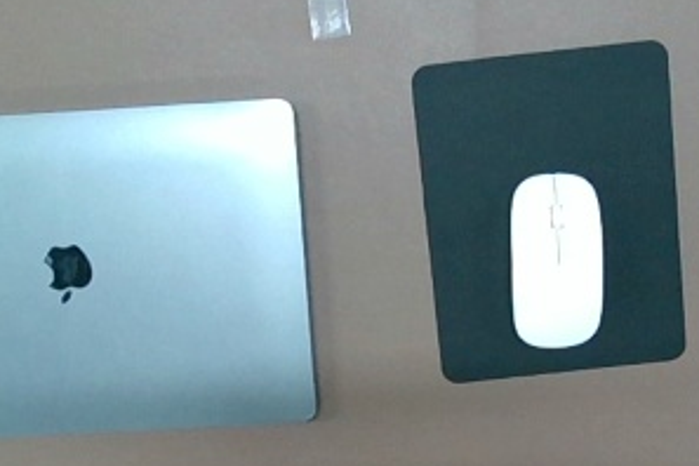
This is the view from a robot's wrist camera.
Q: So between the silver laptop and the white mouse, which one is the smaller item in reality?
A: white mouse
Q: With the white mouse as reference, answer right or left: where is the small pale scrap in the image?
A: left
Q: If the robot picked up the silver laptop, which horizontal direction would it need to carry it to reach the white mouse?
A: right
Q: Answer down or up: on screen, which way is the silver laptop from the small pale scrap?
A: down
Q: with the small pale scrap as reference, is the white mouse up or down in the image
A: down
